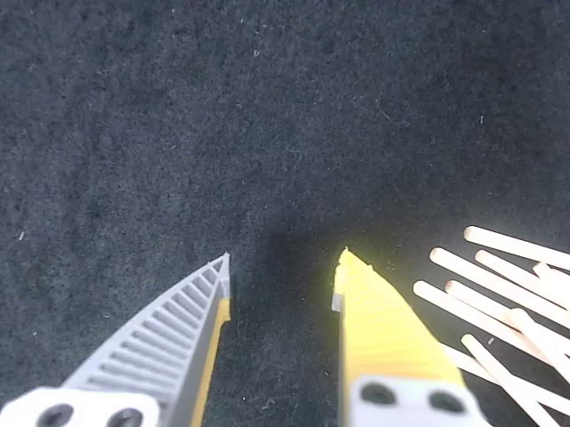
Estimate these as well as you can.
Input: How far back from the lens is the surface at (69, 283)?
Output: ~14.0 centimeters.
Input: How far back from the lens is the surface at (191, 357)?
Output: ~8.7 centimeters.
Input: How far back from the lens is the surface at (494, 52)?
Output: ~13.7 centimeters.
